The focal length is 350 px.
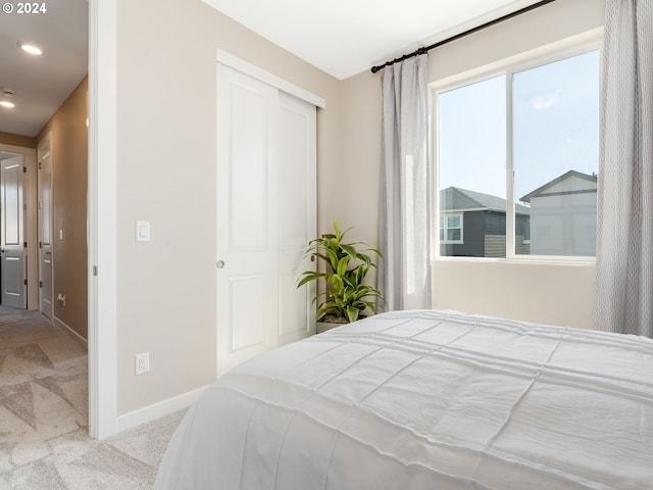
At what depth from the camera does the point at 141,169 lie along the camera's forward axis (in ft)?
6.60

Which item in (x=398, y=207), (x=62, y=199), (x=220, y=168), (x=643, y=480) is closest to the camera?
(x=643, y=480)

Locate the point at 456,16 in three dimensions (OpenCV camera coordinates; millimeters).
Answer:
(955, -1674, 2580)

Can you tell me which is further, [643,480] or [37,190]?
[37,190]

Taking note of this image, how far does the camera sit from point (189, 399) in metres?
2.23

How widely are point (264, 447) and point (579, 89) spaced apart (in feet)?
9.63

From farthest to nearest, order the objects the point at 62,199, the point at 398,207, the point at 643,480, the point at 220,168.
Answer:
the point at 62,199, the point at 398,207, the point at 220,168, the point at 643,480

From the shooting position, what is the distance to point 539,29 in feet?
7.96

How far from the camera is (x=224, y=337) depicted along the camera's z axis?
8.38 feet

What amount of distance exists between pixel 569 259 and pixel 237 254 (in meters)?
2.36

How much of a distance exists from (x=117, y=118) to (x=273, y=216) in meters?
1.31

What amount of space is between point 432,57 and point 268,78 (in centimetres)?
138

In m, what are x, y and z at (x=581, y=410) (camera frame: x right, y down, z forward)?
(0.53, 0.34, 0.73)

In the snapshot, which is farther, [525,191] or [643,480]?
[525,191]

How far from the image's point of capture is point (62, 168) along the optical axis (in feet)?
13.2

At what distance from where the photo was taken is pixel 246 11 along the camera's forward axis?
8.16ft

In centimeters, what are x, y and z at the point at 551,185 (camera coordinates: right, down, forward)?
(162, -43, 253)

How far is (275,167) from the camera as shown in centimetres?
296

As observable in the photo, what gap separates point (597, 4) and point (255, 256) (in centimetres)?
284

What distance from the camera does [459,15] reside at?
101 inches

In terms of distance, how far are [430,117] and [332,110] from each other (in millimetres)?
999

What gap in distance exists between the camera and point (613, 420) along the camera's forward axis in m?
0.69
